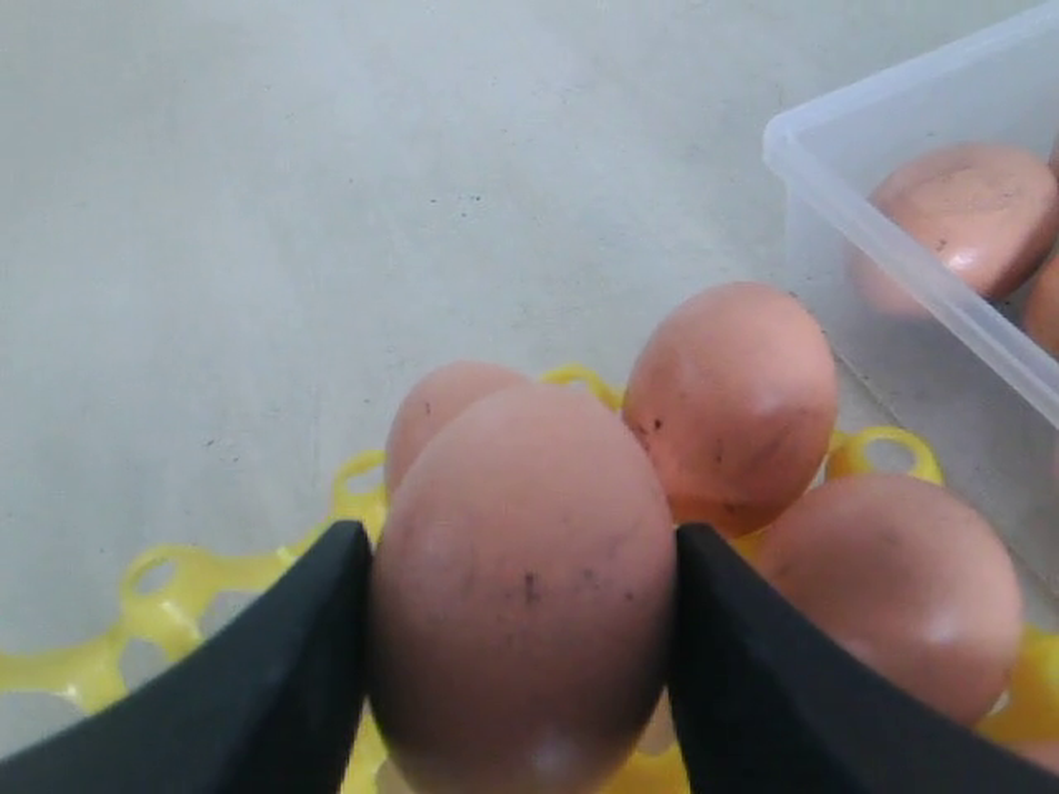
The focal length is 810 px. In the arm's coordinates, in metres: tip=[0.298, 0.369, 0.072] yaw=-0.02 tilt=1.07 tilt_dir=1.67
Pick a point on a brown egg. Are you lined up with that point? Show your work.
Brown egg: at (522, 627)
Where the gripper would land if lowered vertically: (523, 579)
Error right in the image ≈ 0.004 m
Error up in the image ≈ -0.019 m
Image right, in the arm's axes = (cos(yaw), sin(yaw)) = (cos(-0.02), sin(-0.02)) = (1.000, -0.020)
Image up, in the arm's axes = (-sin(yaw), cos(yaw)) = (0.020, 1.000)
Move = error right · image right + error up · image up = 0.004 · (1.000, -0.020) + (-0.019) · (0.020, 1.000) = (0.004, -0.019) m
New position = tip + move = (0.298, 0.369) + (0.004, -0.019) = (0.302, 0.350) m
Distance to move = √(0.004² + (-0.019)²) = 0.019 m
Lined up (within 0.02 m)? 0.019 < 0.02, so yes
